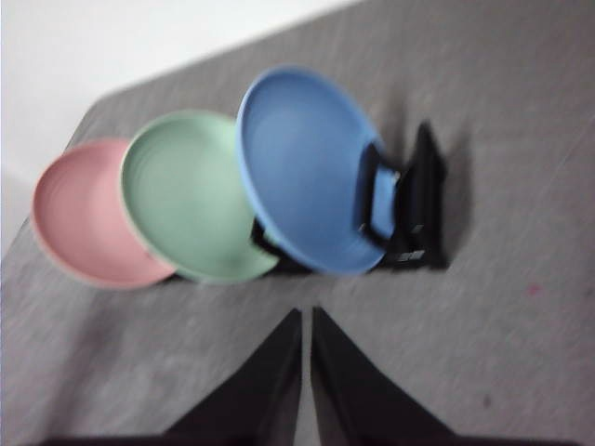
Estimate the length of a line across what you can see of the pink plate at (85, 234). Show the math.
Actual size ≈ 18.2 cm
Edge pixels: (69, 152), (116, 287)
Apparent size = √((116 - 69)² + (287 - 152)²) = 143 px
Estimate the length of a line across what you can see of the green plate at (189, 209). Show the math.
Actual size ≈ 18.4 cm
Edge pixels: (164, 116), (216, 282)
Apparent size = √((216 - 164)² + (282 - 116)²) = 174 px
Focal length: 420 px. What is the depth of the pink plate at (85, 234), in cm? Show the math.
Distance from the camera = focal length × actual size / apparent size = 420 × 18.2 / 143 = 53.5 cm
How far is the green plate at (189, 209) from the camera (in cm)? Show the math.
Distance from the camera = focal length × actual size / apparent size = 420 × 18.4 / 174 = 44.4 cm
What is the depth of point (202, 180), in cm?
47.1
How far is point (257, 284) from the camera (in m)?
0.483
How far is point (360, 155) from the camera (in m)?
0.430
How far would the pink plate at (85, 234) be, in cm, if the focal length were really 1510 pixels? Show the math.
Distance from the camera = focal length × actual size / apparent size = 1510 × 18.2 / 143 = 192.2 cm
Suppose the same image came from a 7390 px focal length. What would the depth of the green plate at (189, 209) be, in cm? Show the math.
Distance from the camera = focal length × actual size / apparent size = 7390 × 18.4 / 174 = 781.5 cm
